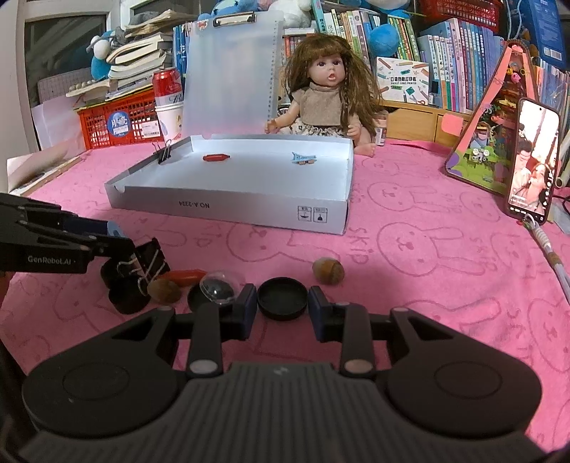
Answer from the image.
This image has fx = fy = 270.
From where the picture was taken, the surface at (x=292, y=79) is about 45.7cm away.
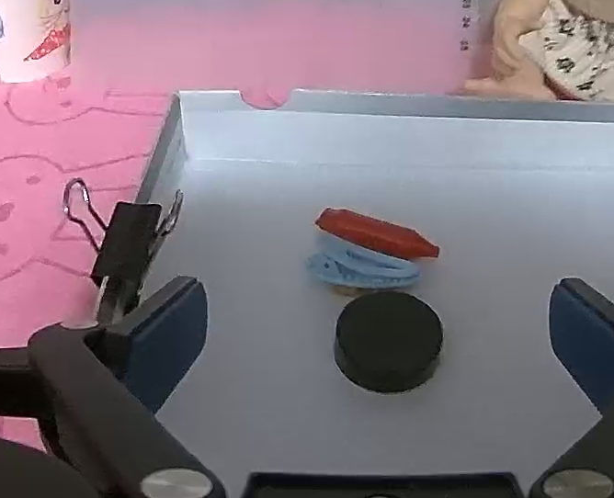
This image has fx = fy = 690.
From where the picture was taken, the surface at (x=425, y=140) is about 28.0cm away.
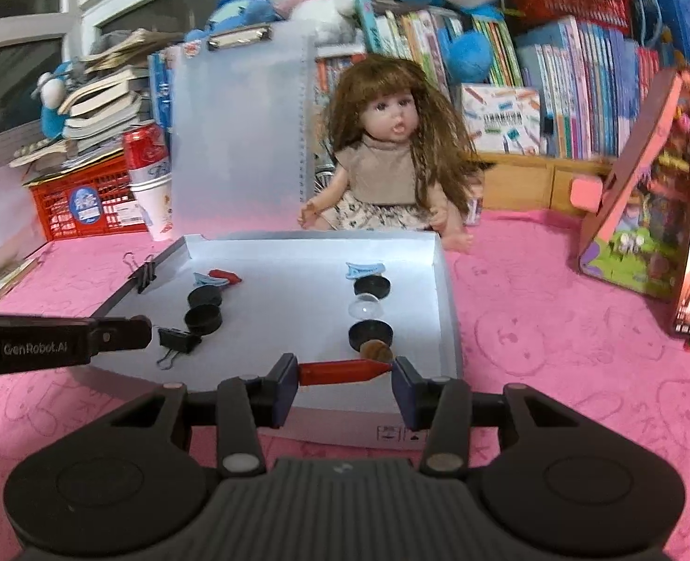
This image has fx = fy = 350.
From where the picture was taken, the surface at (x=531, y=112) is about 40.1cm away.
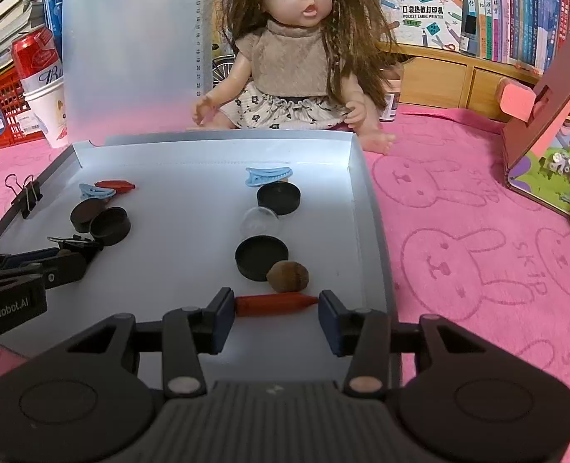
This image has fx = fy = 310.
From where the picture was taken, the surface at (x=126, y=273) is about 19.3cm away.
